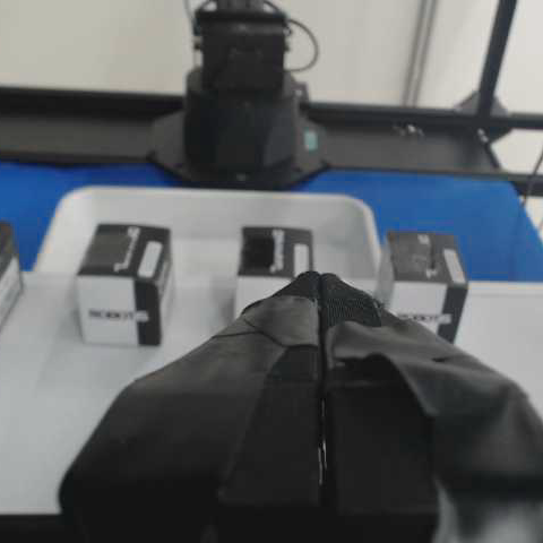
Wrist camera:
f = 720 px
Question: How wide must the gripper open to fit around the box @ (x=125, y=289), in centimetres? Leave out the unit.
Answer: 6.1

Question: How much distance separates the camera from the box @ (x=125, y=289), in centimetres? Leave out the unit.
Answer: 42.8

